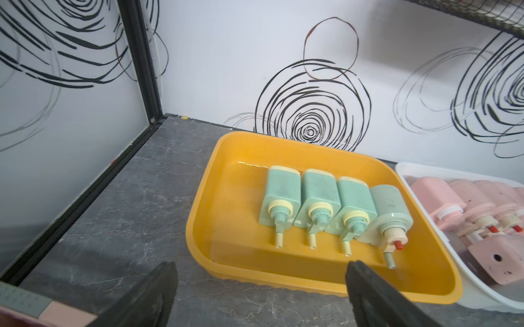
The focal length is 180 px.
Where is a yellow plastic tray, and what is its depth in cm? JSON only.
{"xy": [230, 243], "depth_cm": 28.0}
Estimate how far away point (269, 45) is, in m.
0.415
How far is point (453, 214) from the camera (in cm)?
31.4
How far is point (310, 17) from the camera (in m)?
0.380
